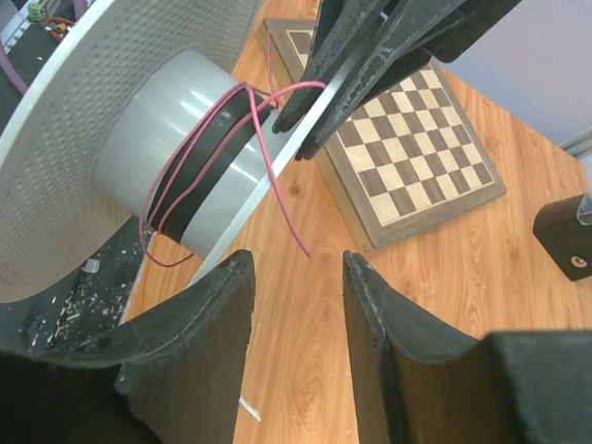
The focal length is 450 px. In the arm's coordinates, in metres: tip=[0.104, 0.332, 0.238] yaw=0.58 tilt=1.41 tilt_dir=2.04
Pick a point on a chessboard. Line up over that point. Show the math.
Chessboard: at (404, 164)
Where the gripper would land: (137, 364)
Error right in the image ≈ 0.253 m
Error up in the image ≈ 0.246 m
Image right, in the arm's axes = (cos(yaw), sin(yaw)) = (cos(0.58), sin(0.58)) = (0.836, 0.548)
Image up, in the arm's axes = (-sin(yaw), cos(yaw)) = (-0.548, 0.836)
Move = error right × image right + error up × image up = 0.253 × (0.836, 0.548) + 0.246 × (-0.548, 0.836) = (0.077, 0.344) m
New position = tip + move = (0.104, 0.332) + (0.077, 0.344) = (0.181, 0.676) m
Length of the move = √(0.077² + 0.344²) = 0.353 m
Lined up to begin with (within 0.02 m)? 0.353 ≥ 0.02, so no
